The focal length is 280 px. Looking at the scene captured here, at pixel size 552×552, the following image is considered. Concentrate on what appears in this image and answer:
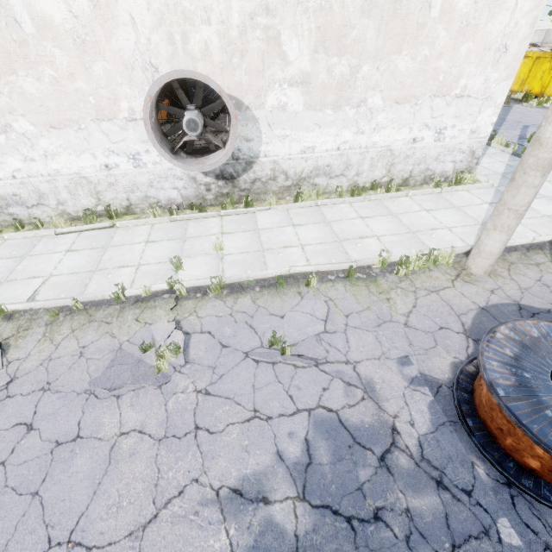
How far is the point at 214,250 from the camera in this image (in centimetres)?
684

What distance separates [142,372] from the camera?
4.41 meters

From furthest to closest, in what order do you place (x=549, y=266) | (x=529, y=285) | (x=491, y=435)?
(x=549, y=266) → (x=529, y=285) → (x=491, y=435)

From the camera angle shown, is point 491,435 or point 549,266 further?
point 549,266

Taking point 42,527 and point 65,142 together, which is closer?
point 42,527

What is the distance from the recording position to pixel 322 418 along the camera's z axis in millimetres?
3834

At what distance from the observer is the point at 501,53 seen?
7348 mm

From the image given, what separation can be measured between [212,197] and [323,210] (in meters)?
3.45

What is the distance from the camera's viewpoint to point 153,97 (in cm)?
627

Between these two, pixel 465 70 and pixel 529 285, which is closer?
pixel 529 285

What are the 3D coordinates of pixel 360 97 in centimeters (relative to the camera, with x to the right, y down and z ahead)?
(228, -486, 749)

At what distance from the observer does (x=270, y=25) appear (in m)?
6.27

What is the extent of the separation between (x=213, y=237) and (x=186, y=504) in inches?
223

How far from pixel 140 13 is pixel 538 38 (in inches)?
1471

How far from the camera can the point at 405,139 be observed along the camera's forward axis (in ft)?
27.6

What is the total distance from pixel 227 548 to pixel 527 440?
11.4 ft

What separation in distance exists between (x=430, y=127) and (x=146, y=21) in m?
7.88

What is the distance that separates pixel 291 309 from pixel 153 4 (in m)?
6.95

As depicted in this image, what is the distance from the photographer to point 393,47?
6.89 metres

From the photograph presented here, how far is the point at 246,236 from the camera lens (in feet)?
24.3

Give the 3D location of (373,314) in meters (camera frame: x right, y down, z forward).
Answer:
(1.84, 0.73, 5.22)

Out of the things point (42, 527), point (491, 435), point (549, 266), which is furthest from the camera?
point (549, 266)

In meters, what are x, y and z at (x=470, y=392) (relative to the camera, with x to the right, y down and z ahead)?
(2.82, 1.68, 4.00)
